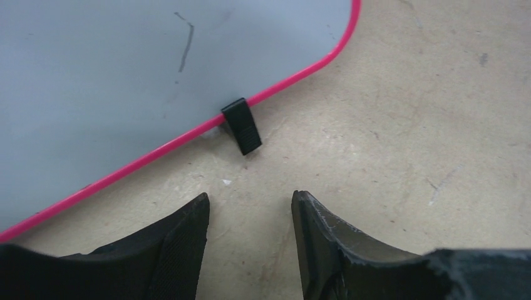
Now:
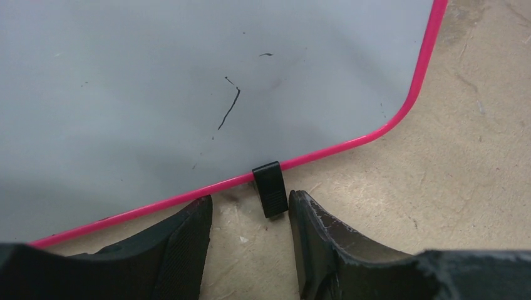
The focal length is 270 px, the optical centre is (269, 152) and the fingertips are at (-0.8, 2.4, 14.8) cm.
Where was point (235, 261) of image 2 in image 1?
[223, 202]
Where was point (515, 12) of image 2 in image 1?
out of view
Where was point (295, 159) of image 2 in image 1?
[259, 93]
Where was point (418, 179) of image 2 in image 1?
[373, 96]
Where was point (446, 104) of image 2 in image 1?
[388, 24]
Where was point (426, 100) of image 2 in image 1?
[369, 23]
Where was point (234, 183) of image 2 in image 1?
[207, 127]
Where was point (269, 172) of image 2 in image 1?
[237, 109]
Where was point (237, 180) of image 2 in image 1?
[209, 124]
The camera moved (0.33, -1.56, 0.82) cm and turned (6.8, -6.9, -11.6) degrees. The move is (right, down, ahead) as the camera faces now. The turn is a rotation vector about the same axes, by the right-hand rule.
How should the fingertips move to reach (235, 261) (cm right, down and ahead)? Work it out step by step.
In image 1: (223, 202)
Lens distortion: small
With the camera's turn undone = (223, 202) rotated by (-6.8, 6.9, 11.6) degrees = (243, 228)
Disparity in y = 228 − 261 = -33 px
Pixels from centre = 228 − 152 = 76 px
Depth = (focal length × move down − pixels from centre × move ahead) ÷ disparity = (270 × (-1.56) − 76 × 0.82) ÷ (-33) = (-421.2 − 62.32) ÷ (-33) = -483.52 ÷ (-33) = 14.7 cm
Right of the camera = (x − centre x) × depth ÷ focal length = (235 − 269) × 14.7 ÷ 270 = -1.9 cm
Down from the camera = (y − centre y) × depth ÷ focal length = (261 − 152) × 14.7 ÷ 270 = 5.9 cm
Offset = (right, down, depth) − fingertips = (-1.9, 5.9, 14.7) − (-0.8, 2.4, 14.8) = (-1.1, 3.5, -0.1) cm
Between the fingers? no
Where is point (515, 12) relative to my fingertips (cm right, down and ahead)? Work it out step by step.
In image 1: out of view, so can't triangulate
Depth ≈ 20.1 cm
Right of the camera ≈ 18.5 cm
Down from the camera ≈ -10.5 cm
Offset = (right, down, depth) − fingertips = (18.5, -10.5, 20.1) − (-0.8, 2.4, 14.8) = (19.3, -12.9, 5.3) cm
Between the fingers? no
